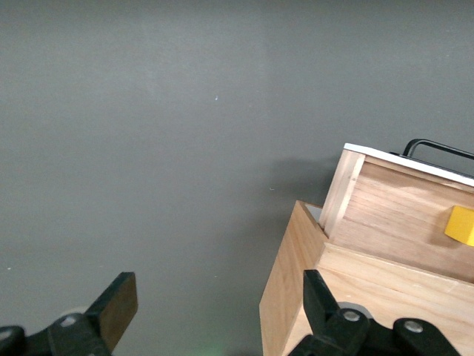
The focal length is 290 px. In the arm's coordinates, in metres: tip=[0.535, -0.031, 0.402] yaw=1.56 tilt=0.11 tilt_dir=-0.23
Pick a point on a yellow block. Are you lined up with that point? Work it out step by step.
Yellow block: at (460, 229)
Going straight down, the gripper lands at: (239, 171)
Offset right in the picture ≈ 0.329 m
Offset up in the picture ≈ -0.065 m
Picture right, in the arm's axes = (cos(yaw), sin(yaw)) = (cos(1.56), sin(1.56)) = (0.011, 1.000)
Picture up, in the arm's axes = (-sin(yaw), cos(yaw)) = (-1.000, 0.011)
Move = offset right × picture right + offset up × picture up = 0.329 × (0.011, 1.000) + (-0.065) × (-1.000, 0.011) = (0.069, 0.328) m
New position = tip + move = (0.535, -0.031) + (0.069, 0.328) = (0.604, 0.297) m
Distance to move = √(0.069² + 0.328²) = 0.335 m
Lined up (within 0.02 m)? 0.335 ≥ 0.02, so no
